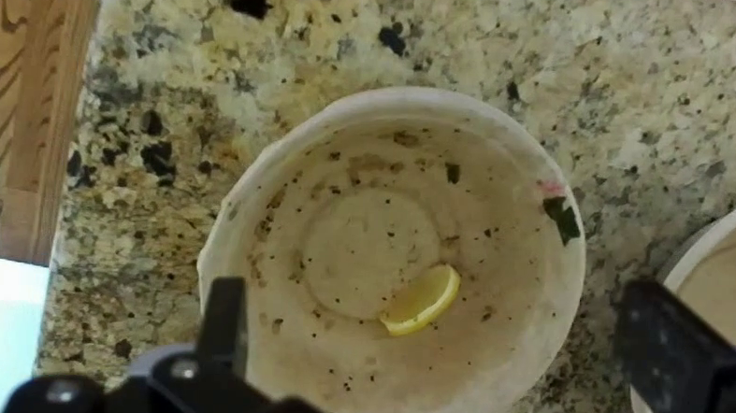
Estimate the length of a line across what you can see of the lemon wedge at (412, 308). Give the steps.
True span ≈ 5.4 cm
Endpoints: (387, 330), (457, 273)
Apparent span = sqrt((457 - 387)^2 + (330 - 273)^2) = 90 px
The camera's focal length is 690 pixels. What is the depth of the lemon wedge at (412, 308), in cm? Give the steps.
Distance from the camera = focal length * true span / apparent span = 690 * 5.4 / 90 = 41.4 cm
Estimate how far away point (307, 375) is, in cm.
40.5
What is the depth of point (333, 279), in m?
0.407
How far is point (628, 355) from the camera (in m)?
0.156
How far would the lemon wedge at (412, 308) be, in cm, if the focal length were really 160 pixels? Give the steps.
Distance from the camera = focal length * true span / apparent span = 160 * 5.4 / 90 = 9.6 cm
